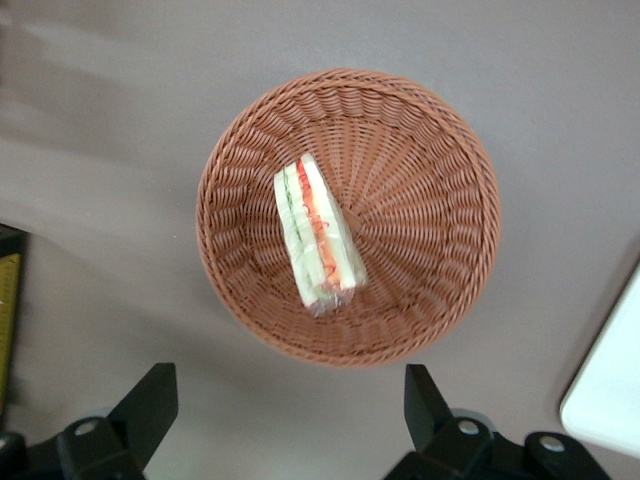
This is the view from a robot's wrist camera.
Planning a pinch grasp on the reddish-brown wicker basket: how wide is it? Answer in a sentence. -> Width-wise, the reddish-brown wicker basket comes in at 28.5 centimeters.
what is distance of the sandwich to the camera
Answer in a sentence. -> The estimated depth of the sandwich from the camera is 32.8 centimeters.
